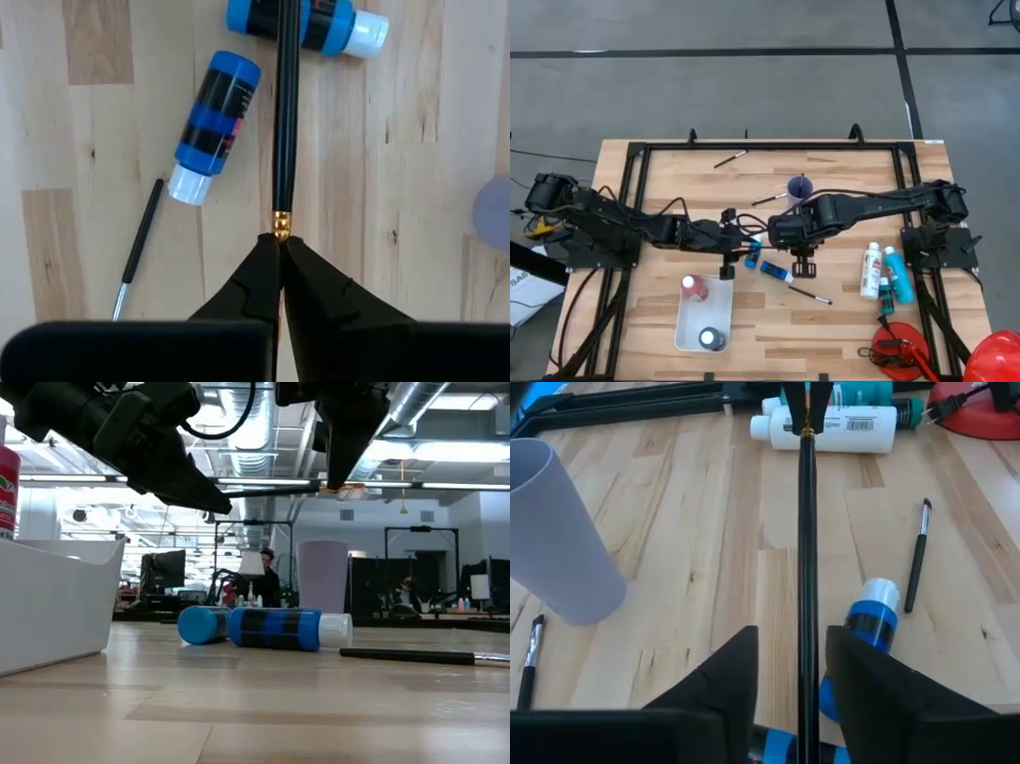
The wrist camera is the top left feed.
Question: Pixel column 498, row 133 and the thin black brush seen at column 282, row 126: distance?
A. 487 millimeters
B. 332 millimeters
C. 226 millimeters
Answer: C.

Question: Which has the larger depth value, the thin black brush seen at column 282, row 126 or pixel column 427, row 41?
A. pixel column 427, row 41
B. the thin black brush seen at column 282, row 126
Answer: A.

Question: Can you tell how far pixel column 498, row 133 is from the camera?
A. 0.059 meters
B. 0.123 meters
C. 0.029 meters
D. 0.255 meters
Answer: D.

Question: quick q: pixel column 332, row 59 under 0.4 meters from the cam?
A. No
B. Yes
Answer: B.

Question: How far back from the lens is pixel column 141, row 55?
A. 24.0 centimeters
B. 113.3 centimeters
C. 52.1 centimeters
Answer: A.

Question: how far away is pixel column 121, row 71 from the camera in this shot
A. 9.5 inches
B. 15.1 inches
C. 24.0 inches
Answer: A.

